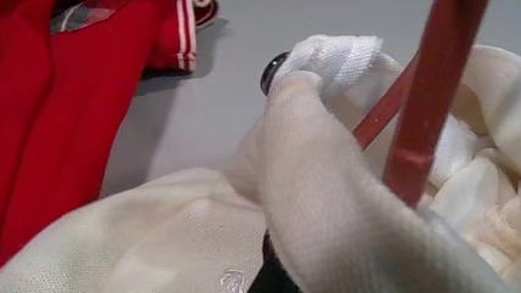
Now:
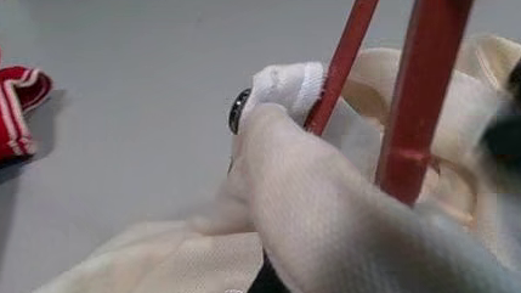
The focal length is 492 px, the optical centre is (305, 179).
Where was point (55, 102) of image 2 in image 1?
[217, 29]
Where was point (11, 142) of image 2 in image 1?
[179, 55]
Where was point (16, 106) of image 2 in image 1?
[191, 21]
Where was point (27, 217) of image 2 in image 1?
[179, 128]
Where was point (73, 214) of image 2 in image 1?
[222, 138]
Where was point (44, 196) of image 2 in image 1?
[197, 113]
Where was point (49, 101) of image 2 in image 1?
[211, 26]
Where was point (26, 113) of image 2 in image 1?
[195, 31]
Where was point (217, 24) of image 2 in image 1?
out of view
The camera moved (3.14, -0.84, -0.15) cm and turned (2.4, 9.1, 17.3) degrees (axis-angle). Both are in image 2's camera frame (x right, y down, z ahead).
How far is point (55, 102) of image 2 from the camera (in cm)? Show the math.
Match in image 1: (217, 29)
Lens distortion: small
Without the rotation = (217, 29) rotated by (-2.4, -9.1, -17.3) degrees = (96, 90)
Disparity in x = 96 - 55 = 41 px
Pixels from centre = 96 - 305 = -209 px
Depth = (focal length * move right - pixels from centre * move ahead) / disparity = (492 * 3.14 - (-209) * (-0.15)) / 41 = (1544.88 - 31.35) / 41 = 1513.53 / 41 = 36.9 cm
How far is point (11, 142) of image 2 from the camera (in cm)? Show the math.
Match in image 1: (179, 55)
Lens distortion: small
Without the rotation = (179, 55) rotated by (-2.4, -9.1, -17.3) degrees = (63, 127)
Disparity in x = 63 - 11 = 52 px
Pixels from centre = 63 - 305 = -242 px
Depth = (focal length * move right - pixels from centre * move ahead) / disparity = (492 * 3.14 - (-242) * (-0.15)) / 52 = (1544.88 - 36.3) / 52 = 1508.58 / 52 = 29.0 cm
